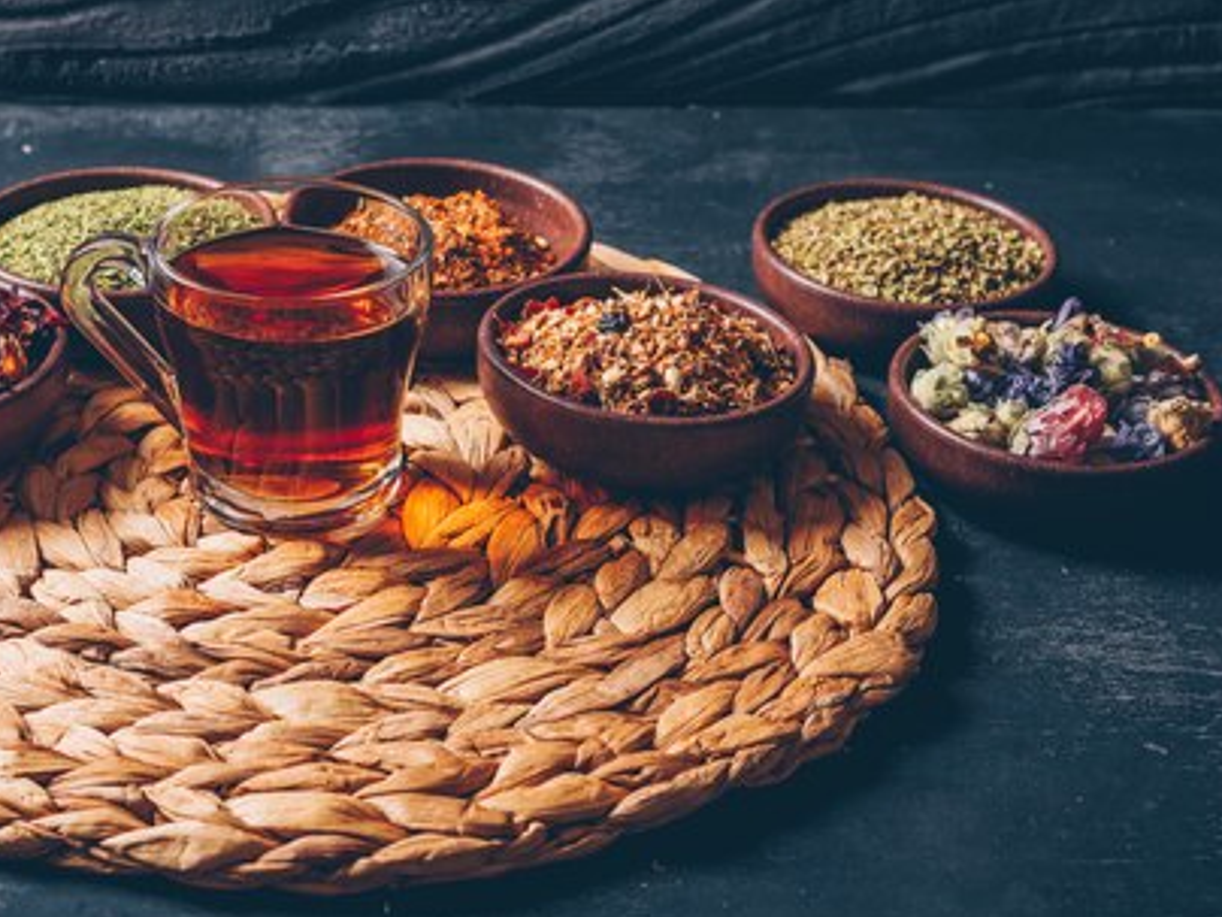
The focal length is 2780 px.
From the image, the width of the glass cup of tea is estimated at 102 mm.
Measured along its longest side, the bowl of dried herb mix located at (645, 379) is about 93 mm.
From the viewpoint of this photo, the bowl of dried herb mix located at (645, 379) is 774 mm away.
